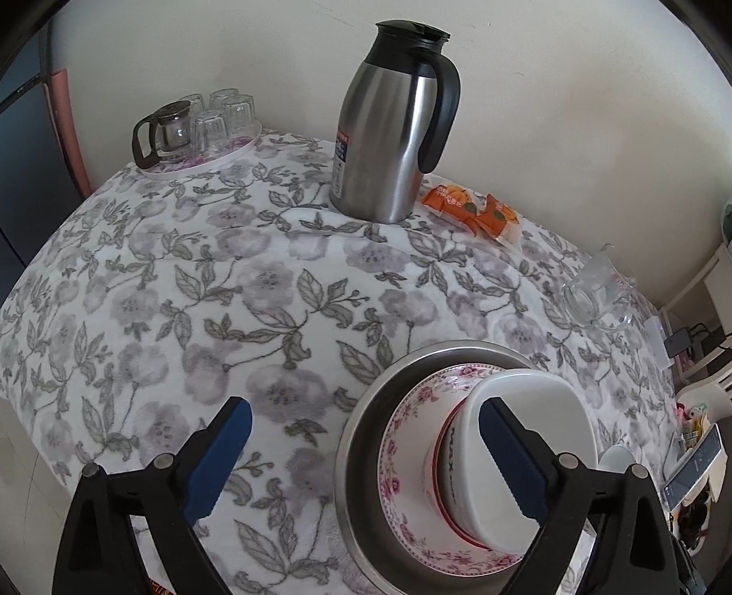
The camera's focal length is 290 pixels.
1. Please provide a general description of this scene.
A table covered with a floral-patterned cloth stands against a pale wall, holding a tall metal jug, orange packets, and several glasses on a tray. In the foreground, a round metal basin contains stacked dishes, including a white bowl and a plate with a pink floral pattern. The dark fingers of a gripper extend into view from the bottom of the photo.
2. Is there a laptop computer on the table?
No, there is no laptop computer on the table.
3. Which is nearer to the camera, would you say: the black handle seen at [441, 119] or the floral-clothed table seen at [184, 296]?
the black handle
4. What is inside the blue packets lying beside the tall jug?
The packets are orange, not blue, and their contents are not clearly visible.
